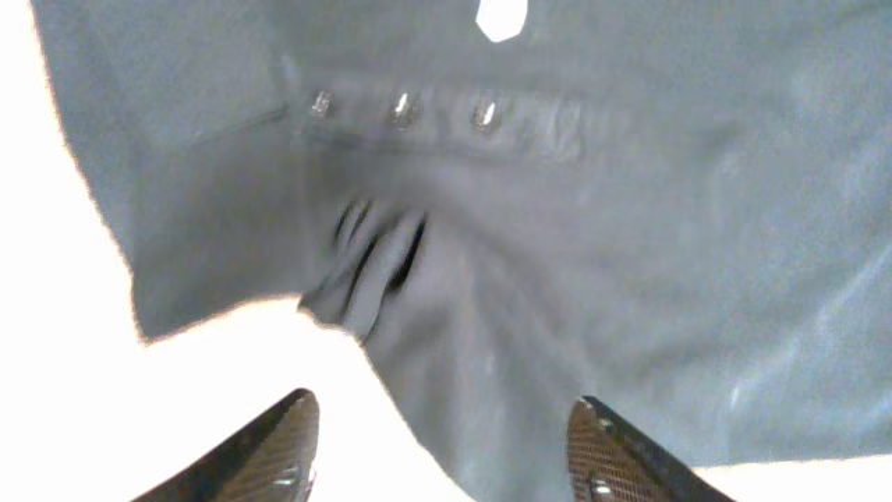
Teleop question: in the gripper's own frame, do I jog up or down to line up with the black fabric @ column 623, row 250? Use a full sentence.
For pointing at the black fabric @ column 623, row 250, the required vertical shift in the gripper's own frame is down.
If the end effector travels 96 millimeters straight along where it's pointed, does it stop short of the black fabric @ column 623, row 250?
yes
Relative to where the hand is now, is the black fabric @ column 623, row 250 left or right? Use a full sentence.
Relative to the end effector, the black fabric @ column 623, row 250 falls on the right.
